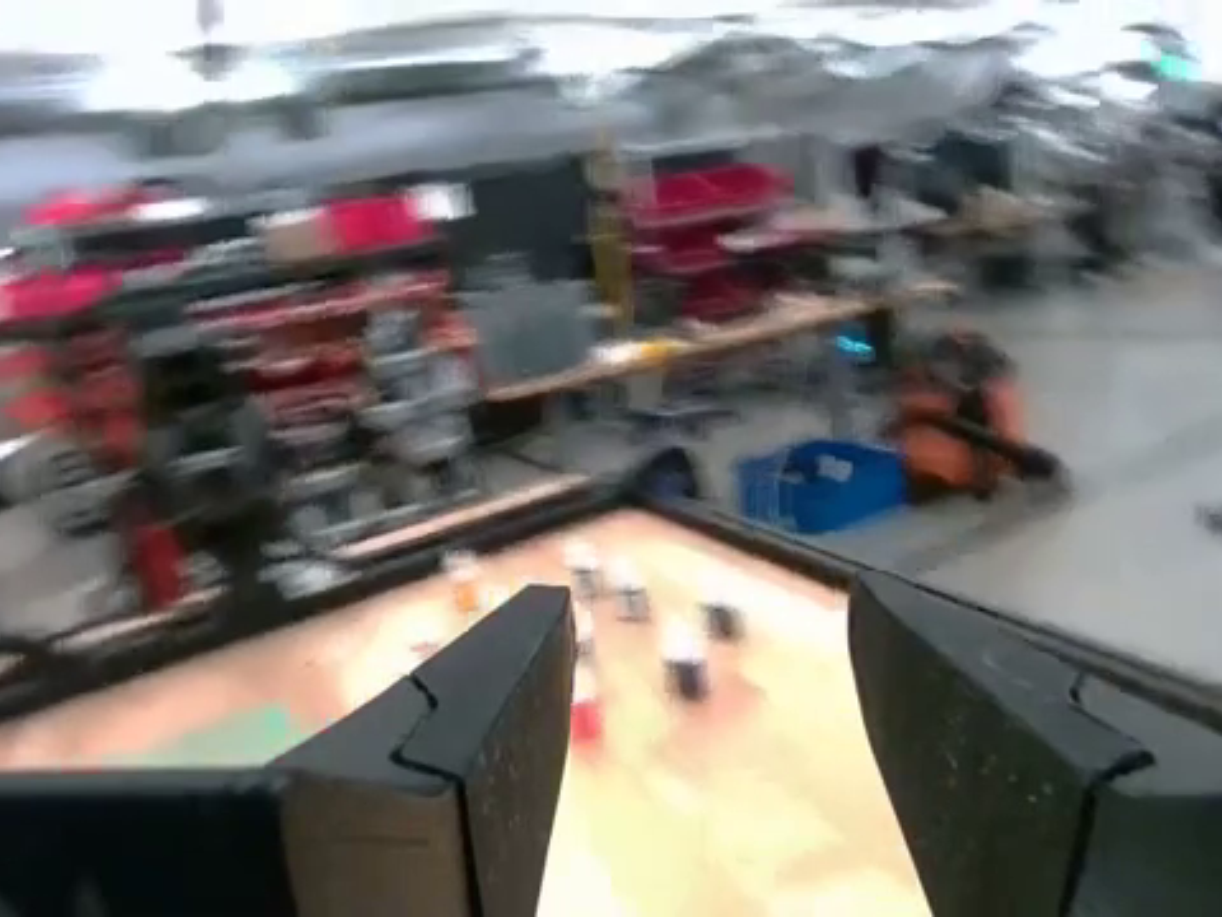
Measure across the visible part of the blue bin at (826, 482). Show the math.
True size ≈ 58.9 cm
Opposite edges: (739, 487), (905, 487)
Size in pixels = 905 − 739 = 166 px
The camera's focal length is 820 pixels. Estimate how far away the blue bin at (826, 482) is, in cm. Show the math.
Depth = focal length × true size / size in pixels = 820 × 58.9 / 166 = 291.0 cm
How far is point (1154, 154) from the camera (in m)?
4.900
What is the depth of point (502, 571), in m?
0.726
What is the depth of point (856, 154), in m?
5.025
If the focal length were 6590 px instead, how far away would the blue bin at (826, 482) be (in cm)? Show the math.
Depth = focal length × true size / size in pixels = 6590 × 58.9 / 166 = 2338.3 cm
